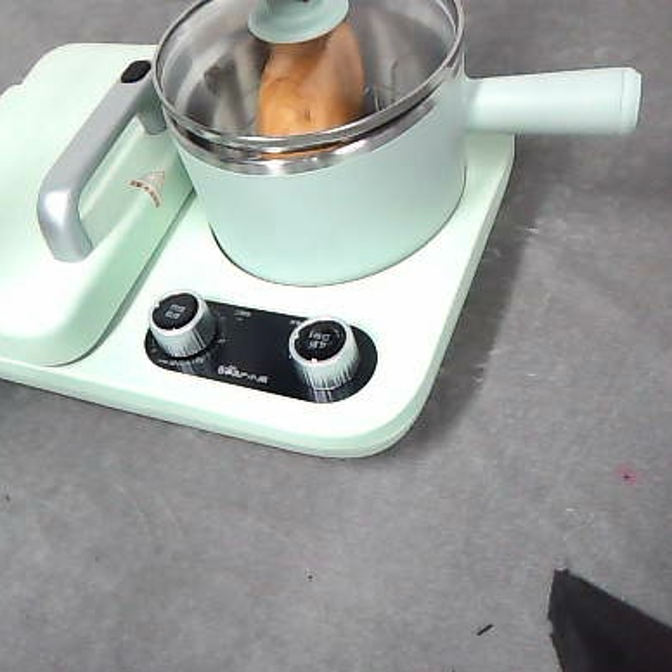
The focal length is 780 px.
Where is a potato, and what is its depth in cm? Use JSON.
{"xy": [303, 84], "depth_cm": 39.3}
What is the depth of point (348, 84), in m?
0.404
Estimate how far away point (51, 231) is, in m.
0.428
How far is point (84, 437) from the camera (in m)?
0.487
